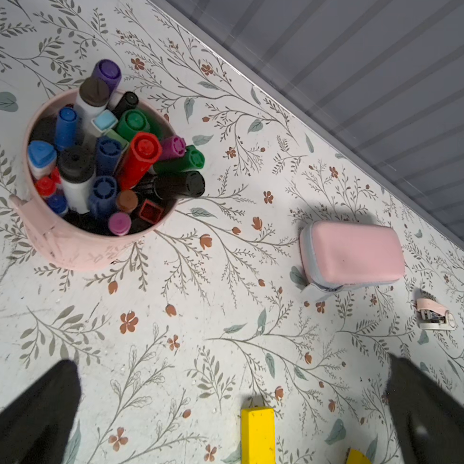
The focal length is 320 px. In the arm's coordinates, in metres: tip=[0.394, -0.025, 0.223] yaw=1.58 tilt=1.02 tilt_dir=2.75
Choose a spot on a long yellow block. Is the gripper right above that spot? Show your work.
Long yellow block: at (258, 417)
Going straight down, the gripper lands at: (93, 359)
Error right in the picture: about 0.148 m
Error up in the picture: about -0.046 m
Picture right, in the arm's axes = (cos(yaw), sin(yaw)) = (cos(1.58), sin(1.58)) = (-0.009, 1.000)
Picture up, in the arm's axes = (-sin(yaw), cos(yaw)) = (-1.000, -0.009)
Move = error right * picture right + error up * picture up = 0.148 * (-0.009, 1.000) + (-0.046) * (-1.000, -0.009) = (0.045, 0.148) m
Target = tip + move = (0.394, -0.025) + (0.045, 0.148) = (0.439, 0.123) m
Distance to move = sqrt(0.045^2 + 0.148^2) = 0.155 m
Lined up (within 0.02 m)? 0.155 >= 0.02, so no
